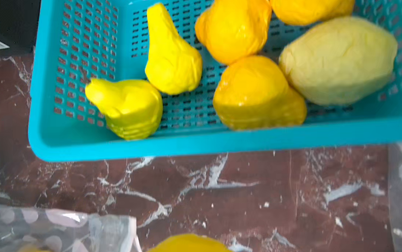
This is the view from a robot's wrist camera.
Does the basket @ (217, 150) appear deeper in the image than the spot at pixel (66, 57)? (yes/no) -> No
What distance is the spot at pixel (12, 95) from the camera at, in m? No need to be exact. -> 0.39
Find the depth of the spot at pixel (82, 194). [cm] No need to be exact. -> 32
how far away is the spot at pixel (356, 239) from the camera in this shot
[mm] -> 234
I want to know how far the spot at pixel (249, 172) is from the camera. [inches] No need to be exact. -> 11
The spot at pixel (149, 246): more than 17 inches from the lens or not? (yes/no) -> No
